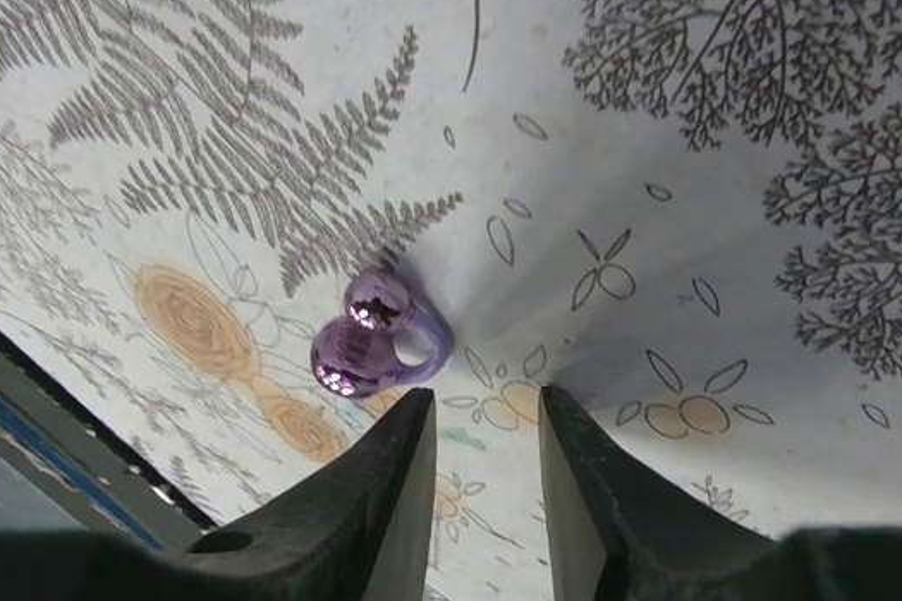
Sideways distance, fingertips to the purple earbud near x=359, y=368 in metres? Probably 0.026 metres to the left.
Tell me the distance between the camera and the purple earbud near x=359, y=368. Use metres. That's 0.152 metres.
